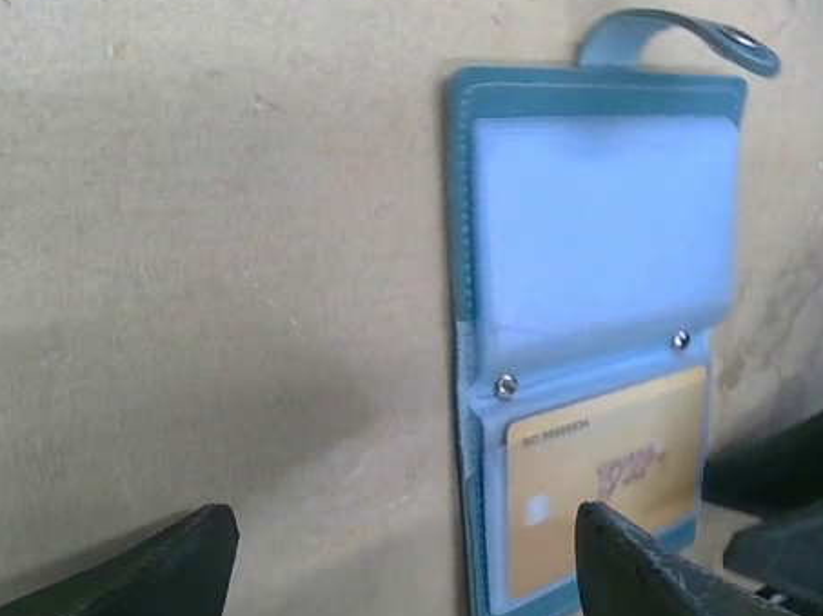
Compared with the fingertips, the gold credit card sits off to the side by 6 cm right.
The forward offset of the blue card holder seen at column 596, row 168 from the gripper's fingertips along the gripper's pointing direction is 9 cm.
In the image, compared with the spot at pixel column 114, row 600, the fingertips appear higher.
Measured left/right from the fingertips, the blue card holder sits 5 cm right.
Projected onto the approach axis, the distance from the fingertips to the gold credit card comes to 5 cm.
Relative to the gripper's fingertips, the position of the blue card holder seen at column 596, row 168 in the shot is higher.
